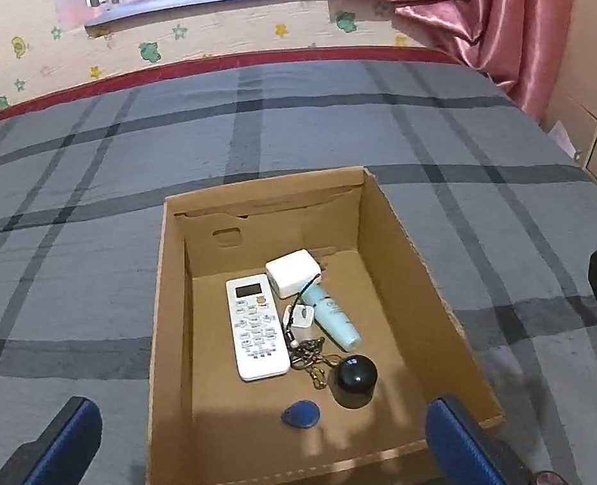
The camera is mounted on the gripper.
the spot at pixel (111, 256) depth: 48.8 centimetres.
the blue tag distance from lens: 31.8 centimetres.
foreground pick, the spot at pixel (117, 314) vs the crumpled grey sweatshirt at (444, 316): Not in view.
d(the spot at pixel (390, 160), the spot at pixel (32, 169)): 71.6 centimetres.
lens-to-white charger plug at (294, 272) distance: 41.8 centimetres.
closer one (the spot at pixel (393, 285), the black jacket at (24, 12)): No black jacket in this image.
grey plaid cover (x, y): (11, 242)
